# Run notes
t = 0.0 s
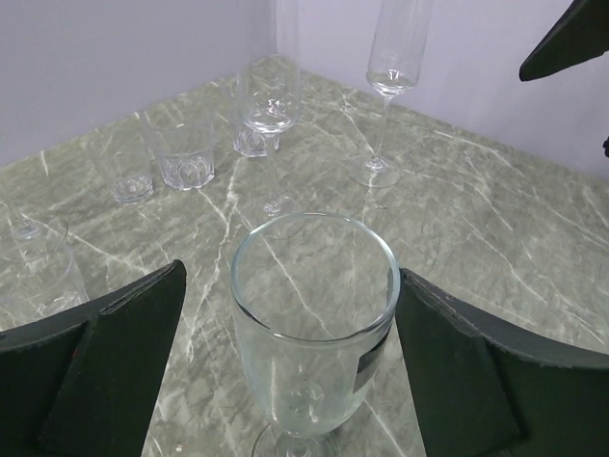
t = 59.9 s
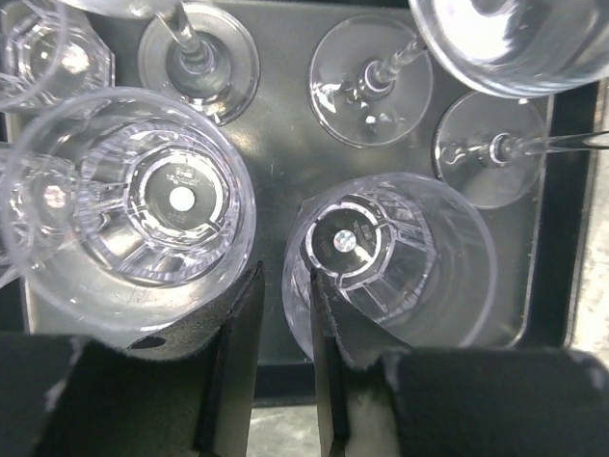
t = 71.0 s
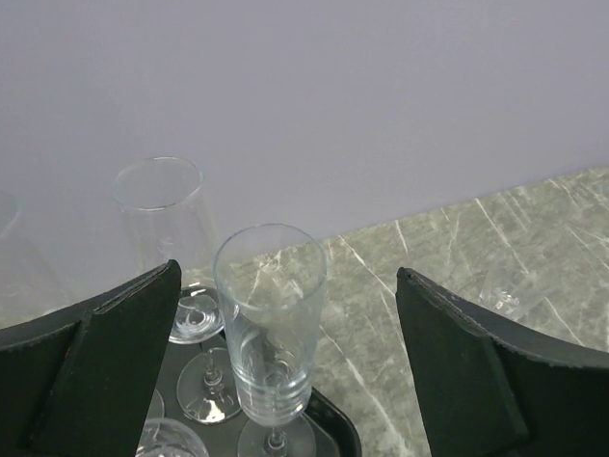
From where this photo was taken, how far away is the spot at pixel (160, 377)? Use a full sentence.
The camera sees the spot at pixel (160, 377) at a depth of 363 mm.
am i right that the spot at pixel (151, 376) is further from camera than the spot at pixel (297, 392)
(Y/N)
N
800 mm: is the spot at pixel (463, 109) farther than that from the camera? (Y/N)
N
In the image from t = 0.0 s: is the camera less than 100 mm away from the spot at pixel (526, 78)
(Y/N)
N
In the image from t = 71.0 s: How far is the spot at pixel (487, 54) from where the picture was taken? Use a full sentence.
The scene depth at the spot at pixel (487, 54) is 421 mm.
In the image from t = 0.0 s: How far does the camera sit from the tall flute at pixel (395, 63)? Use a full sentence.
The estimated depth of the tall flute at pixel (395, 63) from the camera is 407 mm.
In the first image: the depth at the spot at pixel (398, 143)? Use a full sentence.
The estimated depth of the spot at pixel (398, 143) from the camera is 576 mm.
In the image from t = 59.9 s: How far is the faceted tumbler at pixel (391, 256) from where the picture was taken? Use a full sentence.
The distance from the camera to the faceted tumbler at pixel (391, 256) is 227 mm.
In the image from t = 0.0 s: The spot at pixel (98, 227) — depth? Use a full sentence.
The distance between the lens and the spot at pixel (98, 227) is 423 mm.
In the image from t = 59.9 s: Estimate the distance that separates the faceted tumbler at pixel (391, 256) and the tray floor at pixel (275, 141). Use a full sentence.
The distance of the faceted tumbler at pixel (391, 256) from the tray floor at pixel (275, 141) is about 97 mm.
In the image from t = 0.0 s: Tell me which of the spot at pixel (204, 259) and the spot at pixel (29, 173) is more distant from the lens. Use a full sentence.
Of the spot at pixel (204, 259) and the spot at pixel (29, 173), the one farther from the camera is the spot at pixel (29, 173).
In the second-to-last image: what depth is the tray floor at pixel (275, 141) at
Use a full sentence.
The tray floor at pixel (275, 141) is at a depth of 216 mm.
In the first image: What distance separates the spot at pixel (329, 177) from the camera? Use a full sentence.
The depth of the spot at pixel (329, 177) is 506 mm.
